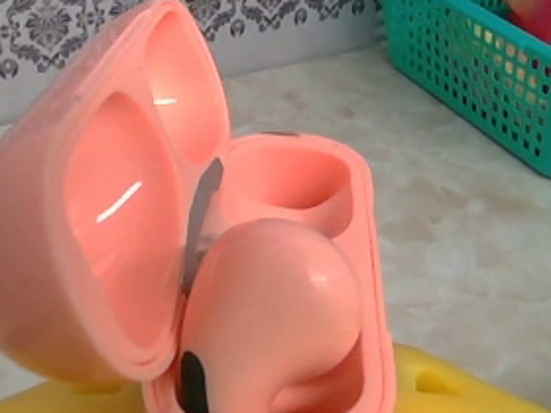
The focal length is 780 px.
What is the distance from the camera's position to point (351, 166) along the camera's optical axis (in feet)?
0.328

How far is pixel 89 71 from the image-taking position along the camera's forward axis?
7.0 centimetres

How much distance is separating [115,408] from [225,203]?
0.089 ft

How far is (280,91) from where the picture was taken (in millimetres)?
609

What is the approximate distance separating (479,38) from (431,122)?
0.277 ft

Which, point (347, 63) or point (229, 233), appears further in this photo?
point (347, 63)

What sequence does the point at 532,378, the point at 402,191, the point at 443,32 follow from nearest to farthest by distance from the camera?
the point at 532,378
the point at 402,191
the point at 443,32

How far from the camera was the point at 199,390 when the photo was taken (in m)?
0.064

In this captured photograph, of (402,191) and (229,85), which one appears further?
(229,85)

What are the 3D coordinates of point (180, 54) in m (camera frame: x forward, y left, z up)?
(0.097, 0.012, 0.019)

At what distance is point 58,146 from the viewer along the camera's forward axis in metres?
0.059

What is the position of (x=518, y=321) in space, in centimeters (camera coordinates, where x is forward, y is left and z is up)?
(43.4, -13.2, -6.2)

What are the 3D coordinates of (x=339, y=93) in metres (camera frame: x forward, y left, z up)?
(0.614, -0.051, 0.091)

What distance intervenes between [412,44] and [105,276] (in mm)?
574

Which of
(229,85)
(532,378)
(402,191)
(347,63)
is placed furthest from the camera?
(347,63)

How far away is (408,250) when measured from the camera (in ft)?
1.550

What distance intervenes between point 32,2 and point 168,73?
1.471ft

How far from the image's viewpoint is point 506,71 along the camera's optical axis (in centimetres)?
52.0

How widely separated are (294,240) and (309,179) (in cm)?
4.1

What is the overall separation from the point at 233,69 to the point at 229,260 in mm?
567

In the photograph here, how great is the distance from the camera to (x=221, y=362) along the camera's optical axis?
2.49 inches

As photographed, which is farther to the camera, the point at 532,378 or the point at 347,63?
the point at 347,63

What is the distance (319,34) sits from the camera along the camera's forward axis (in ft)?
2.128
